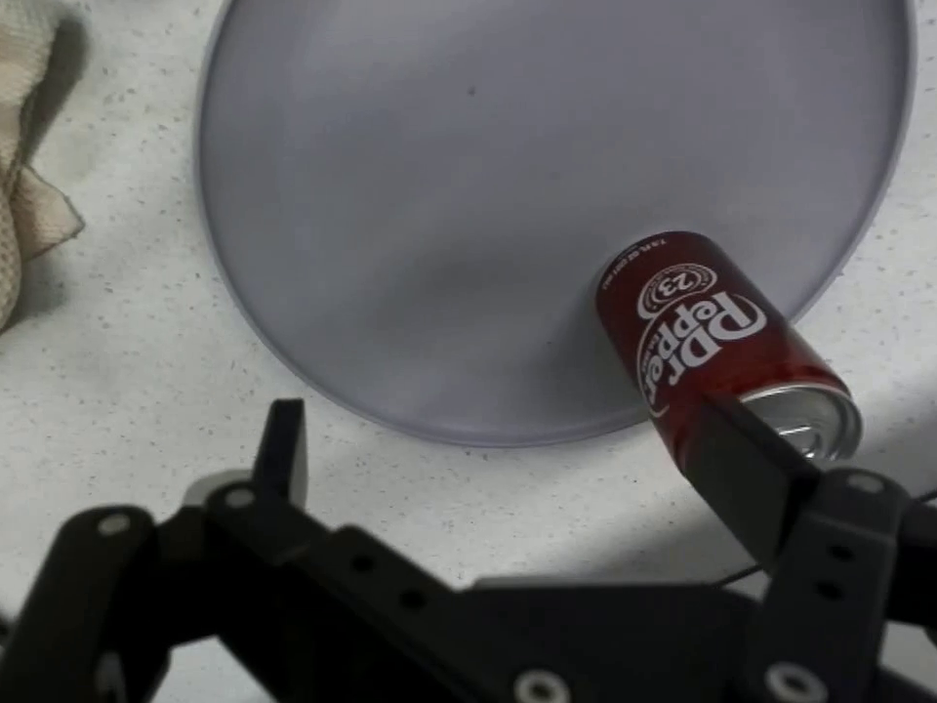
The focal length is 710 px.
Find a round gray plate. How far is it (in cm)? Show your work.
Pixel: (450, 143)
Opposite edges: (208, 222), (866, 222)
Span in the image = 866 − 208 = 658 px
Physical span ≈ 26.5 cm
Depth = focal length × physical span / span in the image = 710 × 26.5 / 658 = 28.6 cm
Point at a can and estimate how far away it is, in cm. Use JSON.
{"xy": [706, 343], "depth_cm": 24.0}
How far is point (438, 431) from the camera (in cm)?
34.9
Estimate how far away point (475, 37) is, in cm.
25.7
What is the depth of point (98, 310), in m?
0.328
